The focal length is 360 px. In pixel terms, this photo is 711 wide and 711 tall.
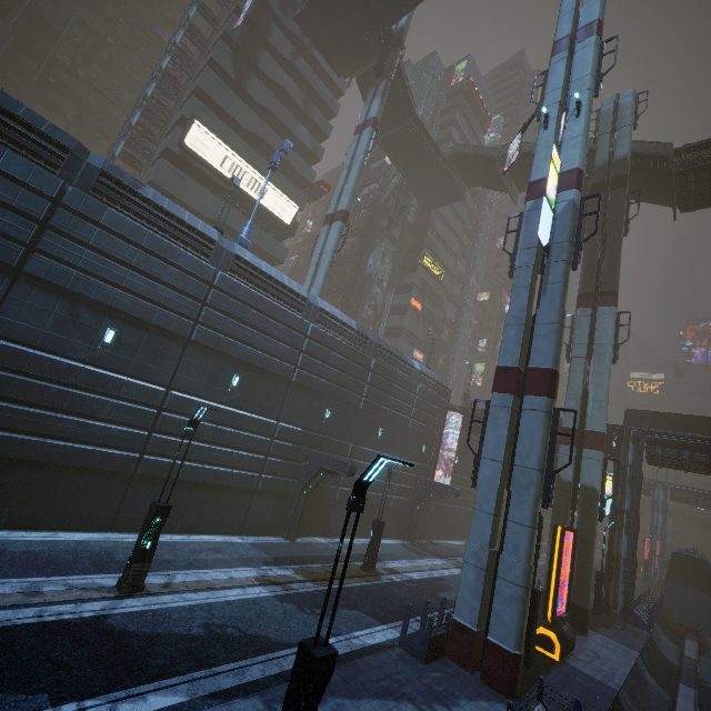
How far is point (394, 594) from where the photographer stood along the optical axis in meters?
16.0

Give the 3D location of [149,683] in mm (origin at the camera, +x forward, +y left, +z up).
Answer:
(7348, 4259, -6785)

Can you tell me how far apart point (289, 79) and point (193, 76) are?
8.39 metres

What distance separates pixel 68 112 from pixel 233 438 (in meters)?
52.4

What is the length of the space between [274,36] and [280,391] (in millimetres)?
33507

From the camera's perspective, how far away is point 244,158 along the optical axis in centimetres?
2978

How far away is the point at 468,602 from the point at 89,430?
14.9 metres

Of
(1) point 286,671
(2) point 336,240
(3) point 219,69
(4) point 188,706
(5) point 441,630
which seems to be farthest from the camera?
(3) point 219,69

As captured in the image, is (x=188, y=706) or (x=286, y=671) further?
(x=286, y=671)

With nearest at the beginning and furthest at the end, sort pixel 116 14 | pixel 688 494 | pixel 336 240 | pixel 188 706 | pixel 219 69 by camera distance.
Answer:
pixel 188 706
pixel 336 240
pixel 219 69
pixel 688 494
pixel 116 14

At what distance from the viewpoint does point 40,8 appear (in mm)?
41344

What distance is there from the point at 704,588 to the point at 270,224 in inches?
1748

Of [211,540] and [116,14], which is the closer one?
[211,540]

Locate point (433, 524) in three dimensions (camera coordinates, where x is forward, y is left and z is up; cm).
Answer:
(3141, -692, -1497)

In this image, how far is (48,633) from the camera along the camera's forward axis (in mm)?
7938

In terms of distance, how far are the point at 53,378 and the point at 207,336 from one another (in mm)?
5741

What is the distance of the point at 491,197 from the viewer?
222 feet

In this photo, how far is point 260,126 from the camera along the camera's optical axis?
31328 mm

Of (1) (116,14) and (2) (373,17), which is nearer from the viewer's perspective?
(2) (373,17)

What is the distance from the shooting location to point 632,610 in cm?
2222

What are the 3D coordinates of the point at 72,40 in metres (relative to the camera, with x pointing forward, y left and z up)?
(43.47, 34.57, 38.51)

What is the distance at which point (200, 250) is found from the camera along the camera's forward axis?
1684 centimetres

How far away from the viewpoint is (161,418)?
50.1 feet
